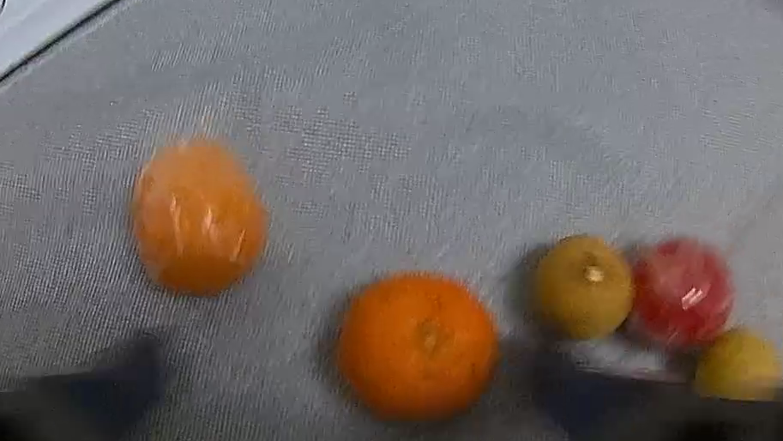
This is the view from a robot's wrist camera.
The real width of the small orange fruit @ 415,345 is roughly 0.036 metres.
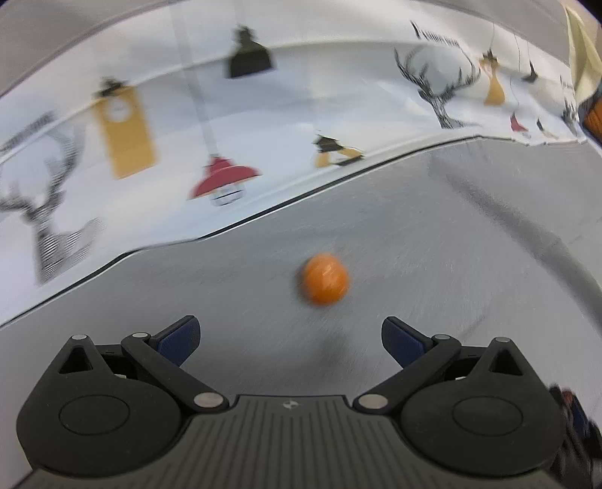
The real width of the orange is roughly 0.035 metres.
